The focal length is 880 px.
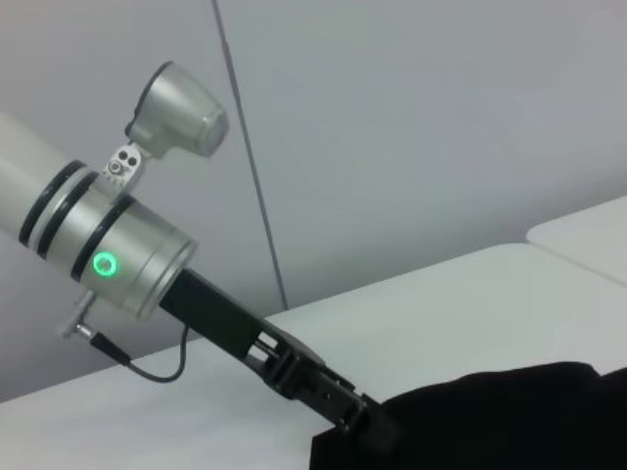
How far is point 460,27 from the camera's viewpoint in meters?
0.812

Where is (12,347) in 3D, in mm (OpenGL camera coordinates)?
(-272, -102, -793)

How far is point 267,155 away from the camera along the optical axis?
0.808 meters

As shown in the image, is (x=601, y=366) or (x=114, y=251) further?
(x=601, y=366)

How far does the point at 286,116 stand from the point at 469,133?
17.9 cm

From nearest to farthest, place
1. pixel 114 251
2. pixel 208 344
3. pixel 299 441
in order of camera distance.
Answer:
pixel 114 251, pixel 299 441, pixel 208 344

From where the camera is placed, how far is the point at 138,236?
0.480m

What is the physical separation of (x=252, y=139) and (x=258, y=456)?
32.7 cm

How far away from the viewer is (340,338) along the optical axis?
0.705m

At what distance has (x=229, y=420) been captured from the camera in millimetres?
618

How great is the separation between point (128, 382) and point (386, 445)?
27.2 cm

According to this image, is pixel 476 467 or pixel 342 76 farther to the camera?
pixel 342 76

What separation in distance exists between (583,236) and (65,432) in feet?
1.544

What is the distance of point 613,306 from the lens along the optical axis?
2.170ft

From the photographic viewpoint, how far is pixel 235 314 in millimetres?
498

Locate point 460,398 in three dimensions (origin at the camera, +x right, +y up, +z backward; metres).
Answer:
(0.095, -0.106, -0.576)

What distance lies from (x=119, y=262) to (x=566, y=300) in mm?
366

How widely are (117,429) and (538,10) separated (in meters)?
0.523

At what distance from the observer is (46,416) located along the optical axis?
2.246 feet

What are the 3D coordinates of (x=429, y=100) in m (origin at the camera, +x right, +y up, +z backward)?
(0.107, 0.124, -0.828)

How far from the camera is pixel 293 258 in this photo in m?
0.848

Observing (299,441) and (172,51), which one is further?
(172,51)

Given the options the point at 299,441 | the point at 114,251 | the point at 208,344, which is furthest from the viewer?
the point at 208,344
